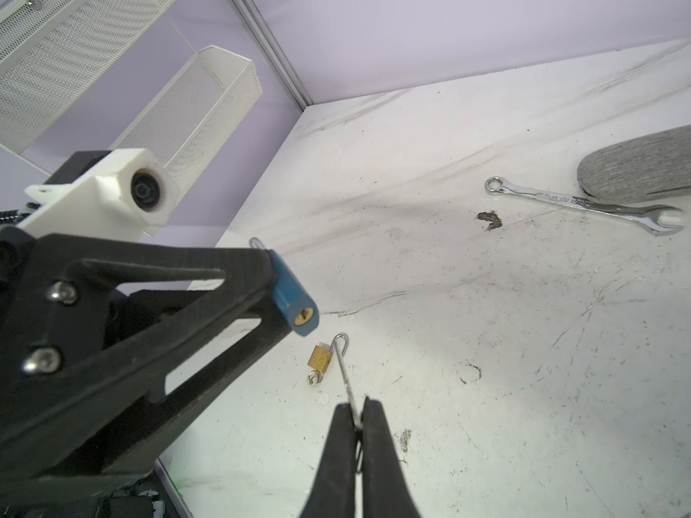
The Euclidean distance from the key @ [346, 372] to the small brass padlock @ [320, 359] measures 1.4 inches.
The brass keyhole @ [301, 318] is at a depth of 4.2 inches.
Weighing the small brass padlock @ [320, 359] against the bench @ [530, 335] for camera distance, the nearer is the bench.
